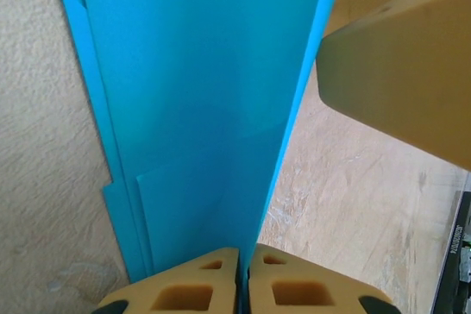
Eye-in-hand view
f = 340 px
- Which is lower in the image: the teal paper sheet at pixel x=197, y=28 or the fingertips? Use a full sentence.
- In the image, the fingertips appear lower than the teal paper sheet at pixel x=197, y=28.
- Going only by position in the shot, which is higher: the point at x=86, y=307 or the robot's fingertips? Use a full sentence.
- The robot's fingertips are higher in the shot.
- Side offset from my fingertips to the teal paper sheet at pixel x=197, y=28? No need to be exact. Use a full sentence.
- Laterally, the teal paper sheet at pixel x=197, y=28 lies away from the gripper tips by 1 cm left.
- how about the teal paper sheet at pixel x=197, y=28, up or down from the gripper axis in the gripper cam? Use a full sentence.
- To face the teal paper sheet at pixel x=197, y=28 head-on, the arm should shift in its camera frame up.
